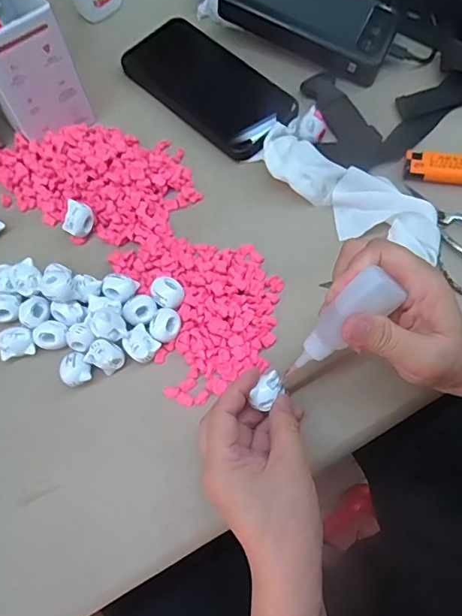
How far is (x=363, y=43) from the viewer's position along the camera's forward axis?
0.447m

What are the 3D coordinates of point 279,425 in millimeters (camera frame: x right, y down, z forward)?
(30, 75, 276)

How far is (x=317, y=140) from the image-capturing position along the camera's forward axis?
0.422m

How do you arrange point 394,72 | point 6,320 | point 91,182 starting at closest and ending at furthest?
point 6,320 → point 91,182 → point 394,72

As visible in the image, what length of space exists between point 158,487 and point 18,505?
99mm

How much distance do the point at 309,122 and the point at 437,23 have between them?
6.86 inches

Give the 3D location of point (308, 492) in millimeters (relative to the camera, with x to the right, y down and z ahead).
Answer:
(45, 109, 251)

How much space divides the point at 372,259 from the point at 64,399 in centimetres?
24.3

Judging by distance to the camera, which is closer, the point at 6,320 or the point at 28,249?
the point at 6,320

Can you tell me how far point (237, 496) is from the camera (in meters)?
0.246

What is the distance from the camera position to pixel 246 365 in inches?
13.32

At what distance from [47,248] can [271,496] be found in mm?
287

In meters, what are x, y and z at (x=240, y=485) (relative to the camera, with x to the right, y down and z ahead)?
(0.005, 0.103, 0.248)

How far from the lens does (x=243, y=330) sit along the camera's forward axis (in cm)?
34.9

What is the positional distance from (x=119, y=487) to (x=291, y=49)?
415 mm

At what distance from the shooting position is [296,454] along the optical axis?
0.264m

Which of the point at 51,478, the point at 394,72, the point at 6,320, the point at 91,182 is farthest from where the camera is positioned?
the point at 394,72

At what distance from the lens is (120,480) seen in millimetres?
315

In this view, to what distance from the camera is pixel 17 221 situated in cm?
41.6

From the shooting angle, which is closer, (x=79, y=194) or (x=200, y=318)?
(x=200, y=318)

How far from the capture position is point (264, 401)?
0.294 metres

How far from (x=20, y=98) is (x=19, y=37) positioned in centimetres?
4.2

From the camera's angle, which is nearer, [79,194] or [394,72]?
[79,194]
